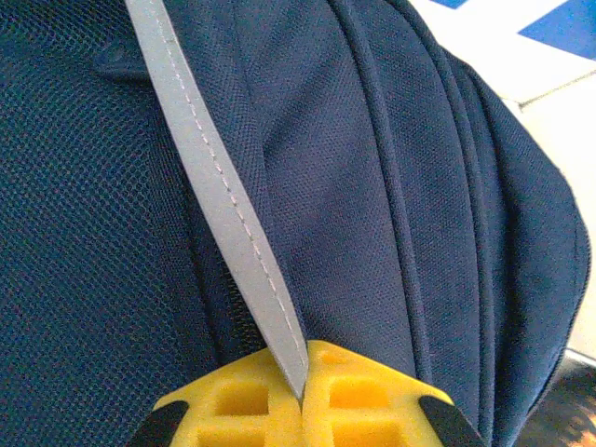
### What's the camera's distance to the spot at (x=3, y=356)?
The spot at (x=3, y=356) sits about 3.4 inches away.

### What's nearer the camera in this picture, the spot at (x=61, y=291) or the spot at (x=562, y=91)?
The spot at (x=61, y=291) is nearer.

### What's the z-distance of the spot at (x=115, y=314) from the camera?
3.6 inches.

